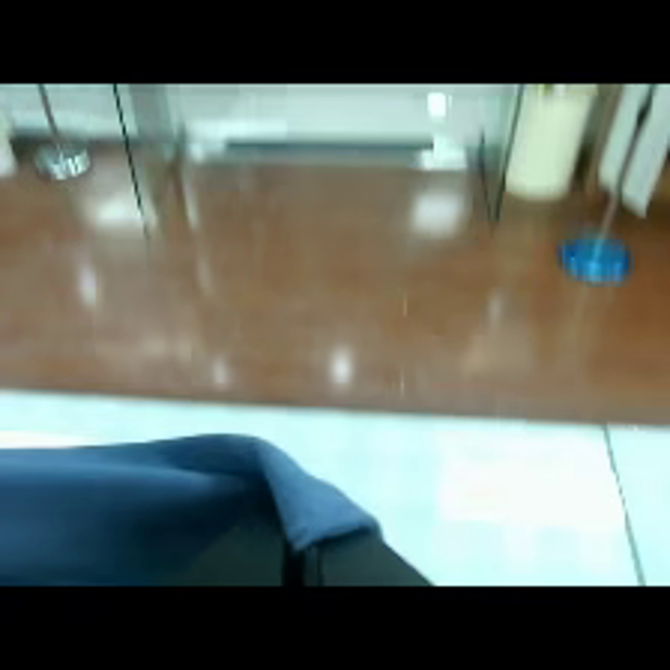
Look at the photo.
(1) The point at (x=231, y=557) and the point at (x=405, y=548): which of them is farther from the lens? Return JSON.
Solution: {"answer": "point at (x=405, y=548)"}
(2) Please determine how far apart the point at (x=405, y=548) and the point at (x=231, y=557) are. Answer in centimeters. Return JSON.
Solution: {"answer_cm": 65.3}
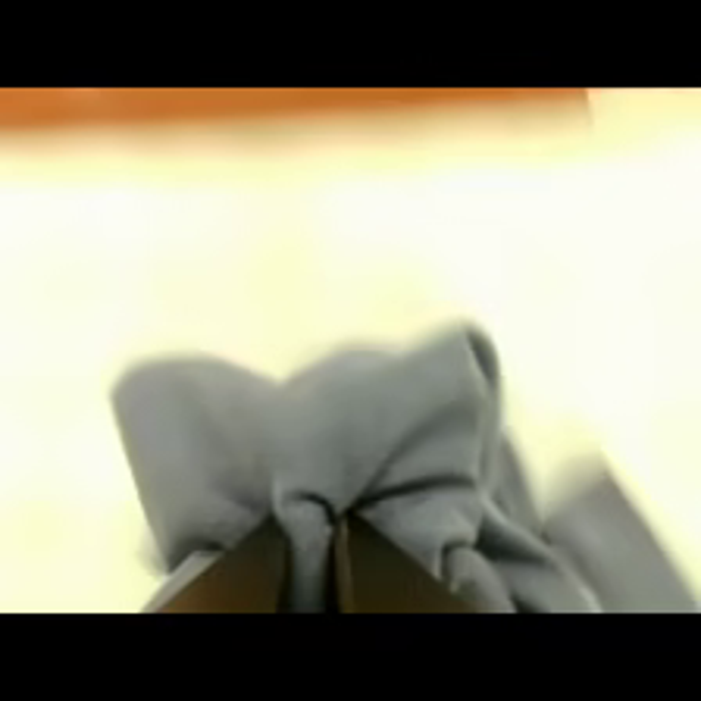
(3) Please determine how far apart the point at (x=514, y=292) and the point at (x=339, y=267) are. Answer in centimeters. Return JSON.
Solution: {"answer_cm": 11.5}
